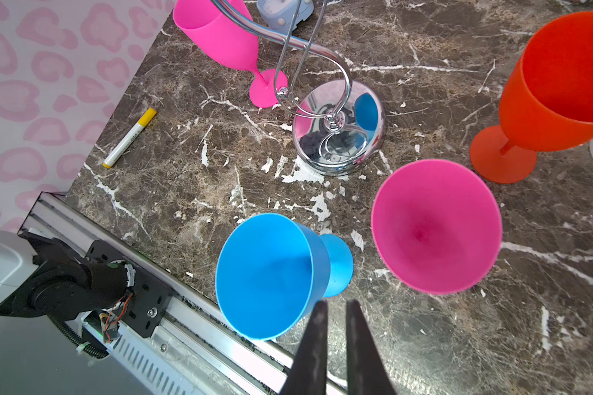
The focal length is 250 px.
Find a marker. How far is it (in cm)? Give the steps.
Pixel: (129, 137)
Opposite edges: (105, 167), (153, 109)
Size in pixels = √((153 - 105)² + (167 - 109)²) = 75 px
True size ≈ 13.9 cm
Distance from the camera = focal length · true size / size in pixels = 250 · 13.9 / 75 = 46.3 cm
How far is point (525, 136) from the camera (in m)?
0.21
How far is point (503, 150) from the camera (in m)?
0.31
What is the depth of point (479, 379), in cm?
26.9
